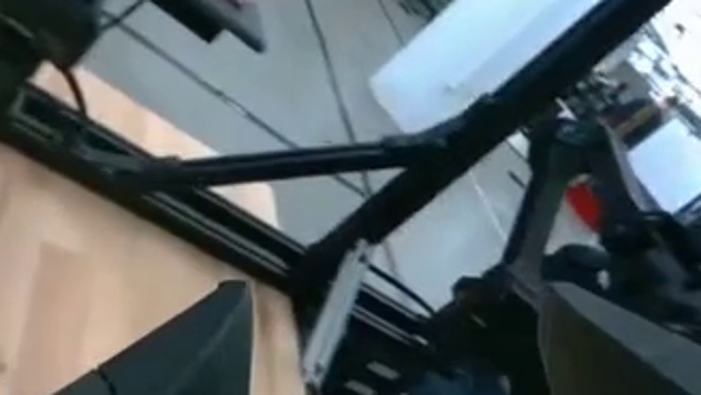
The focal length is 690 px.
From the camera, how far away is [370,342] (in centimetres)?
72.4

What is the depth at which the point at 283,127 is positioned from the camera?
2698mm

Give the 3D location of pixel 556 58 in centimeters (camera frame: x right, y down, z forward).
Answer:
(18.5, -12.5, 62.6)

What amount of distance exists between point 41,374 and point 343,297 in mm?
311

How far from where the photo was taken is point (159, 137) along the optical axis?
0.677 meters

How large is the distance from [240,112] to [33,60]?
6.811ft

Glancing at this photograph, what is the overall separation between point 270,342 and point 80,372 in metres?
0.205

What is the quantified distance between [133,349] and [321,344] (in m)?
0.570

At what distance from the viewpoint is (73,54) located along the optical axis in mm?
498

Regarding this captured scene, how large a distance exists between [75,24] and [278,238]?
0.947ft

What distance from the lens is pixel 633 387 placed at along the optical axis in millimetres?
80

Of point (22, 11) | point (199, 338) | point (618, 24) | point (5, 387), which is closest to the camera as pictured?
point (199, 338)

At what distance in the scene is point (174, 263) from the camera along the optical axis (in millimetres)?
578

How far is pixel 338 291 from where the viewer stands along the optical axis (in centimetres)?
67.1

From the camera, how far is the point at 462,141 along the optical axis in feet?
2.170

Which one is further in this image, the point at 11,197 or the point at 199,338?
the point at 11,197

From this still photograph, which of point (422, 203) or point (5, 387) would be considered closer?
point (5, 387)

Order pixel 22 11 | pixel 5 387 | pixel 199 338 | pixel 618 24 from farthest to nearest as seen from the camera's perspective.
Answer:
pixel 618 24 → pixel 22 11 → pixel 5 387 → pixel 199 338

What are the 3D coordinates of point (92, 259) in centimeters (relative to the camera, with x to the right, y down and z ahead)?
(-19.0, 4.6, 50.6)

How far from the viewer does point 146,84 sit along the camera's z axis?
2163 mm

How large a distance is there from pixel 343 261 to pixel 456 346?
0.581 ft

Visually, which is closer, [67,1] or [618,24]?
[67,1]

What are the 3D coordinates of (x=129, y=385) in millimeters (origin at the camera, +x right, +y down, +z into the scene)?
(-23, 19, 70)
